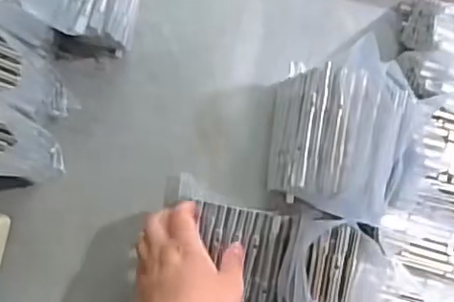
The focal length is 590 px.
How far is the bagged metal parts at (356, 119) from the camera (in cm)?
56.2
